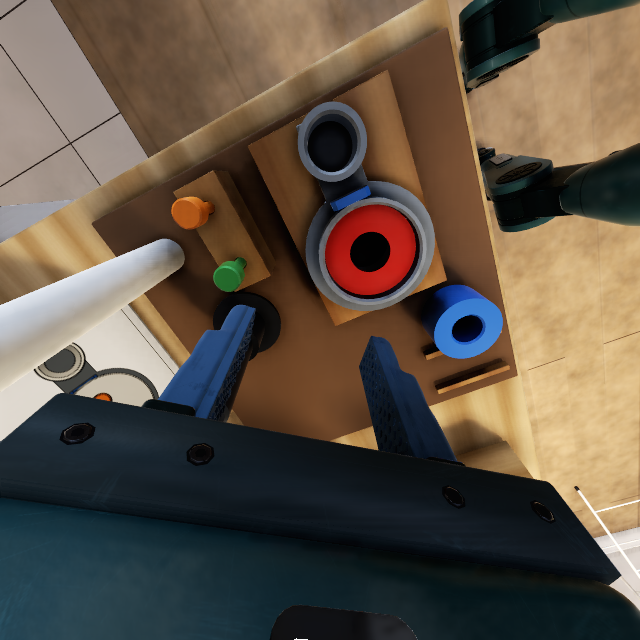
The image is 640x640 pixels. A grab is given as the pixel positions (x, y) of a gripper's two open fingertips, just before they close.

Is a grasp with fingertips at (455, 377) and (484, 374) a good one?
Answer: No

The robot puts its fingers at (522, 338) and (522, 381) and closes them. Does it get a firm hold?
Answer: No

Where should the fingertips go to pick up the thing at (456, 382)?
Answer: [[467, 364], [473, 386]]

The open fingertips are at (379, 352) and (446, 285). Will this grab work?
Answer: No

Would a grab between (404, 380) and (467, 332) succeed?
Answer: No

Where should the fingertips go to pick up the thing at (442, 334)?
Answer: [[420, 345], [492, 285]]

